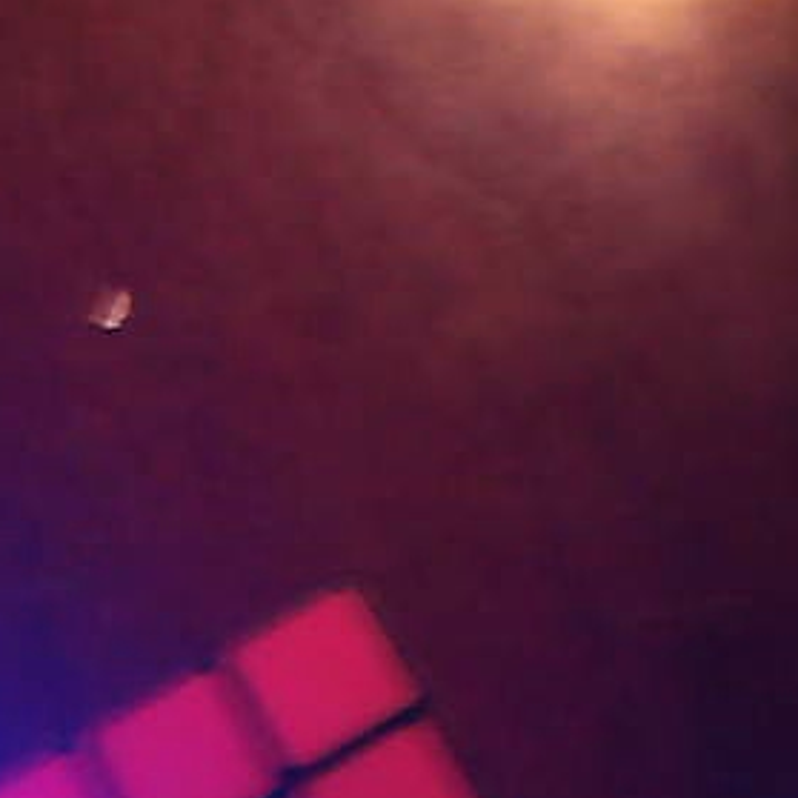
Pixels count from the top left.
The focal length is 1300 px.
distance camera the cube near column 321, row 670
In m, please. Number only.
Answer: 0.16
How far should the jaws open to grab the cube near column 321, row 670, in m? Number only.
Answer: 0.02
